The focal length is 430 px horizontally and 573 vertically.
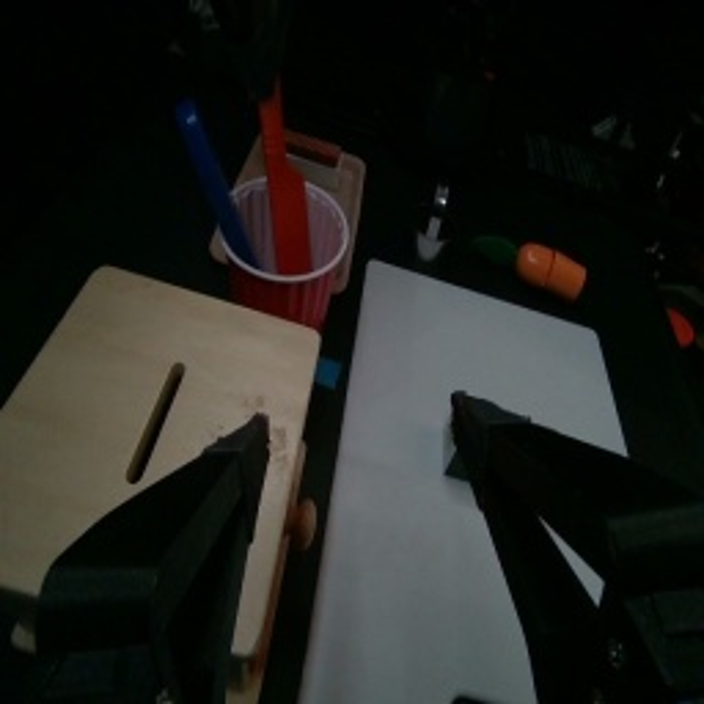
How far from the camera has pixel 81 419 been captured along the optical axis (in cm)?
22.0

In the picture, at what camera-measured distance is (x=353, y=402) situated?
0.384 m

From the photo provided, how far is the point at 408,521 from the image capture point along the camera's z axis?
0.334 m

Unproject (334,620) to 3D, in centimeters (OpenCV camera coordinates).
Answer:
(-1.3, 13.3, 28.7)

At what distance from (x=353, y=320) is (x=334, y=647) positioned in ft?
0.777

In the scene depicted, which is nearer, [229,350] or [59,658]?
[59,658]

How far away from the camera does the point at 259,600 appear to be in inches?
7.53

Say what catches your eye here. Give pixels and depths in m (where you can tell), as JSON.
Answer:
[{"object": "red utensil", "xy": [279, 149]}, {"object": "white board", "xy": [408, 507], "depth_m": 0.341}, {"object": "wooden box", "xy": [152, 413], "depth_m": 0.228}]

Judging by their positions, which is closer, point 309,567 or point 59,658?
point 59,658

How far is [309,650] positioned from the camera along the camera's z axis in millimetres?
276

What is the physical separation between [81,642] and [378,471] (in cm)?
29.3

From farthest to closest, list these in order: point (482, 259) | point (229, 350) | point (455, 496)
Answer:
point (482, 259), point (455, 496), point (229, 350)

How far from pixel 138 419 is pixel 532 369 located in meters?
0.370

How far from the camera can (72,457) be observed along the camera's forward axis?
209 millimetres

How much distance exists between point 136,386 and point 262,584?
0.357 feet

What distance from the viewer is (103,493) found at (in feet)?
0.668

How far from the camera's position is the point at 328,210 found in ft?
1.165

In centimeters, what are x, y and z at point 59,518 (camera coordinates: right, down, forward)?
(-13.4, 5.6, 19.5)
